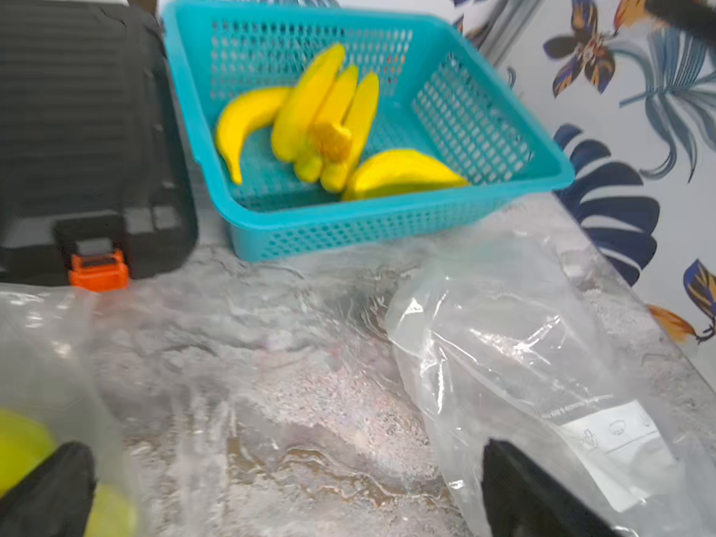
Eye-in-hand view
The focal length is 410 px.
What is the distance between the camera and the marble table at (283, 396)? 12.3 inches.
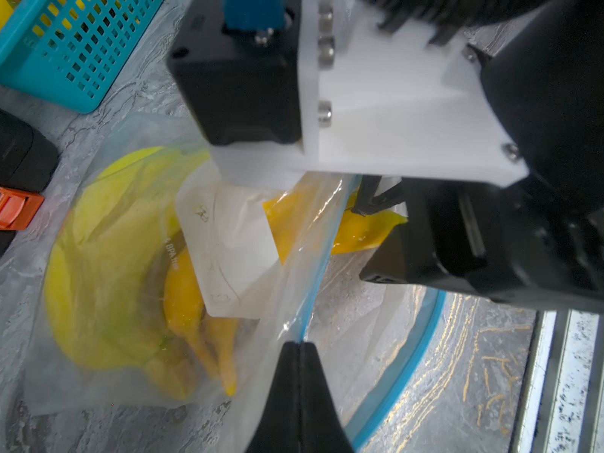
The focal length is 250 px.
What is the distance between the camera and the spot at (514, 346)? 8.3 inches.
